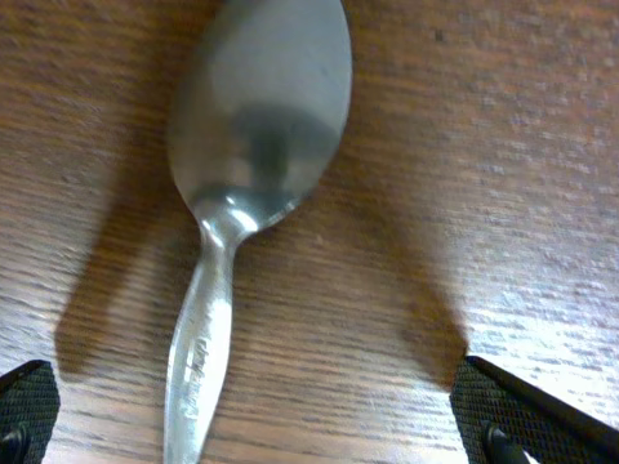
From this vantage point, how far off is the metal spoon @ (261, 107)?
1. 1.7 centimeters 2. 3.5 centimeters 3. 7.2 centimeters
3.
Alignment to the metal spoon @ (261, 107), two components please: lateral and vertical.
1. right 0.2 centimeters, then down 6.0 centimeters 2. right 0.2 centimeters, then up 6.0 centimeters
2.
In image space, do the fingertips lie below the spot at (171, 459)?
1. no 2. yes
1.
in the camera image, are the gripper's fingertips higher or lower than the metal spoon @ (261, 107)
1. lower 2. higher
1.
